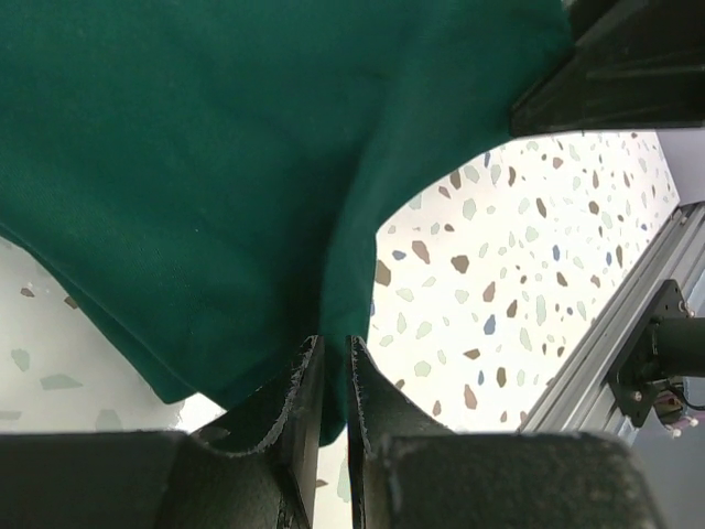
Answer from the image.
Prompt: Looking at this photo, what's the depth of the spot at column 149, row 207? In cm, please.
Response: About 14.3 centimetres.

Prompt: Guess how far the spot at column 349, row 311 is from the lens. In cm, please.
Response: About 15.2 centimetres.

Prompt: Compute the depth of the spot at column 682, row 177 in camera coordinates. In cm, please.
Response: About 63.1 centimetres.

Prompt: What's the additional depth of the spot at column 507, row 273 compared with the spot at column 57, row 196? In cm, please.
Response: About 23.3 centimetres.

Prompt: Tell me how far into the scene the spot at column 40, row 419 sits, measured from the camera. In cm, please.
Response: About 17.8 centimetres.

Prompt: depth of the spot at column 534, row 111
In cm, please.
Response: About 18.1 centimetres.

